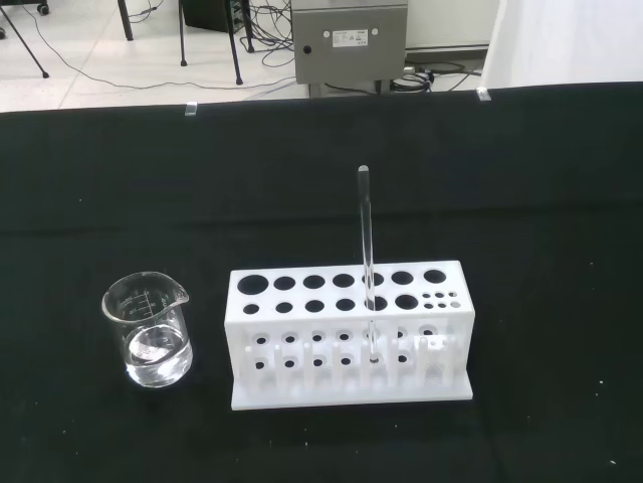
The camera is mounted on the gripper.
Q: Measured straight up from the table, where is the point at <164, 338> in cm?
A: 6
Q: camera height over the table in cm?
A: 50
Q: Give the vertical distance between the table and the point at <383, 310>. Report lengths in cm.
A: 9
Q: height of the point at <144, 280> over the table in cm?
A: 9
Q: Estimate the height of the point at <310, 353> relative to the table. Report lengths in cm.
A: 5
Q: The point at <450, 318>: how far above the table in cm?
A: 8
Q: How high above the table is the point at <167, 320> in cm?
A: 8
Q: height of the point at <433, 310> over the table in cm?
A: 9
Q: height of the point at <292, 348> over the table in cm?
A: 5
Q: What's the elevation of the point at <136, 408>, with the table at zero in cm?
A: 0
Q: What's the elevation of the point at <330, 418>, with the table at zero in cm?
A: 0
